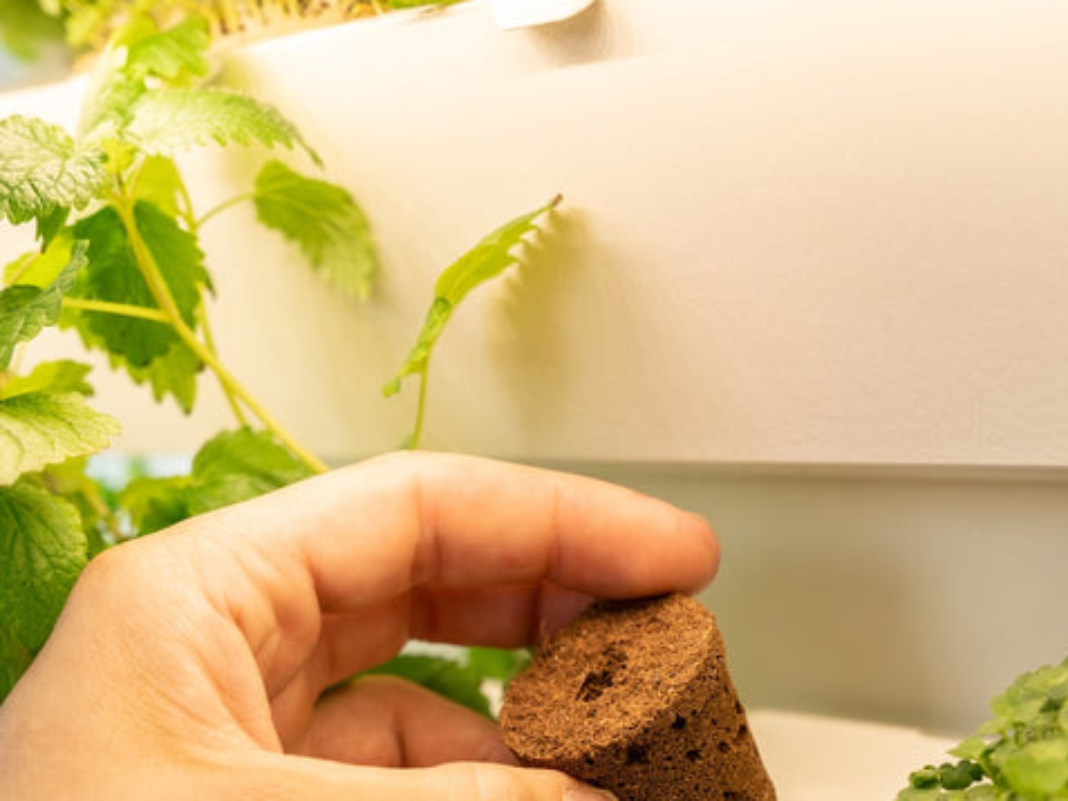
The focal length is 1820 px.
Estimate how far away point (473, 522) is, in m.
0.281
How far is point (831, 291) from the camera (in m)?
0.280
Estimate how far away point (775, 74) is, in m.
0.271
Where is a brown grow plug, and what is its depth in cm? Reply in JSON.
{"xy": [648, 730], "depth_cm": 25.0}
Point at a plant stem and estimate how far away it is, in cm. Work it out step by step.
Pixel: (202, 345)
Edge pixels: (115, 204), (316, 473)
Span in pixels = √((316 − 115)² + (473 − 204)²) = 336 px
Actual span ≈ 5.5 cm
Depth = focal length × actual span ÷ span in pixels = 1820 × 5.5 ÷ 336 = 29.8 cm
